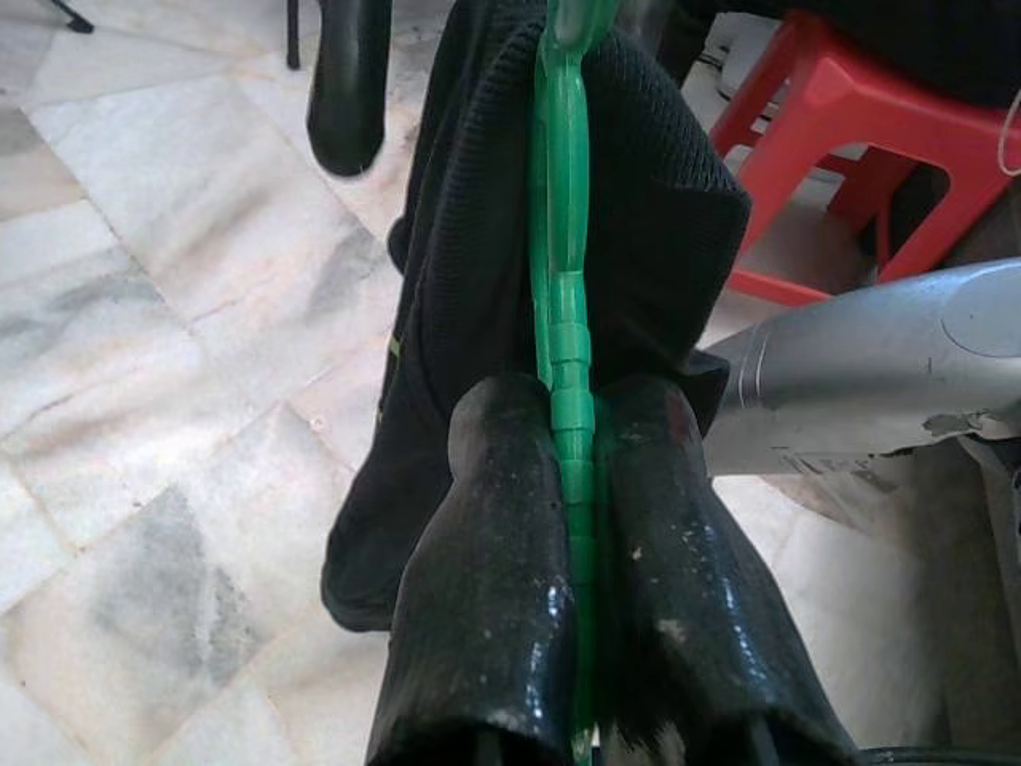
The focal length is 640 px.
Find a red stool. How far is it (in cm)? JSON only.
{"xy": [841, 102], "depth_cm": 71.7}
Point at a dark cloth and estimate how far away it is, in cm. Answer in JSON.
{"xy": [667, 216], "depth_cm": 10.1}
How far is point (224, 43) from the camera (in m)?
1.162
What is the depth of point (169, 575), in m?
0.776
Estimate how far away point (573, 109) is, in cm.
8.4
